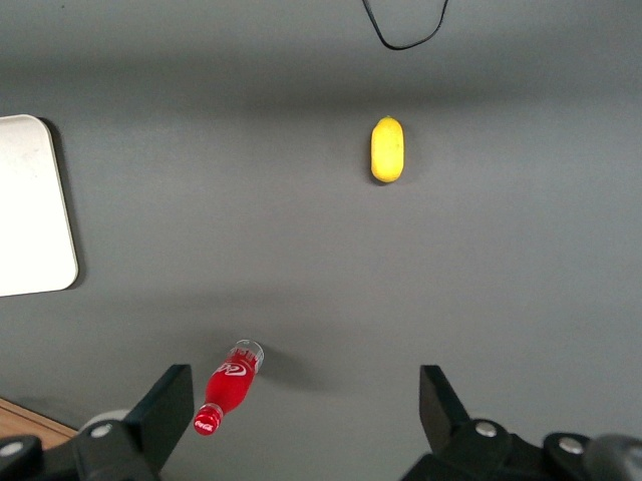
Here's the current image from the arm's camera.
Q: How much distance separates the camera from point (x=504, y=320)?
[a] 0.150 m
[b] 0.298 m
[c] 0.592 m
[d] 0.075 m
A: c
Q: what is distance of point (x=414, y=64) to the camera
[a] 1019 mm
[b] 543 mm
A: b
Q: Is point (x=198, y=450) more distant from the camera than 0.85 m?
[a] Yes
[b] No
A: b
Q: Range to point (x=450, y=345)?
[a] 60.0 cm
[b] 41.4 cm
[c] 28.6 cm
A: a
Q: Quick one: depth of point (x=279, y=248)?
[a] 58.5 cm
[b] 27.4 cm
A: a
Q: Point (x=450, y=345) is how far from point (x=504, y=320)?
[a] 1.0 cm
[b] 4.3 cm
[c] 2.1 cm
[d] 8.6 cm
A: d
